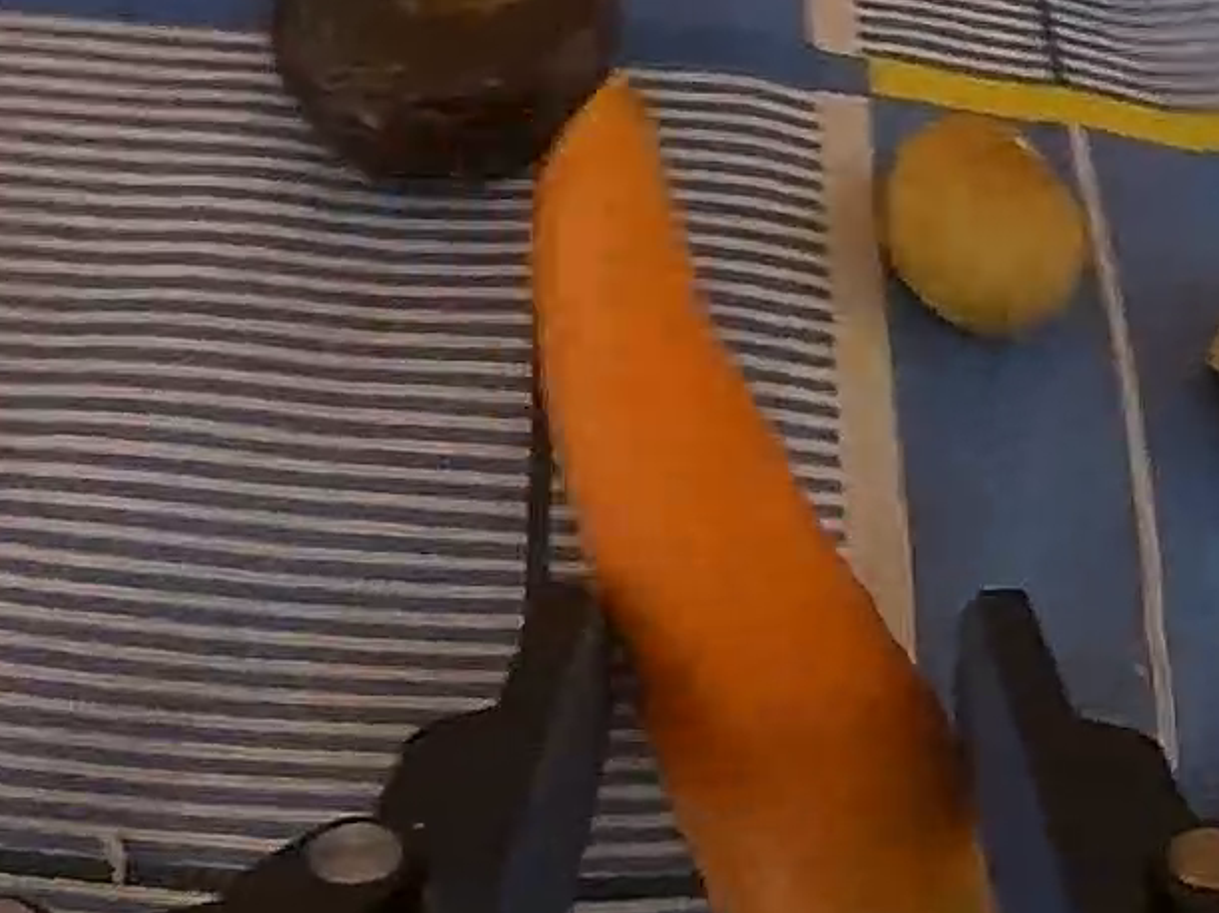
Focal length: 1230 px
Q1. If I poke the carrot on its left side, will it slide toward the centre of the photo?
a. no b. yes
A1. a

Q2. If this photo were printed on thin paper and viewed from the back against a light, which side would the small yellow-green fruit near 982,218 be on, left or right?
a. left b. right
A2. a

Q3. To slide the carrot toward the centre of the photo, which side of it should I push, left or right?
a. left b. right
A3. b

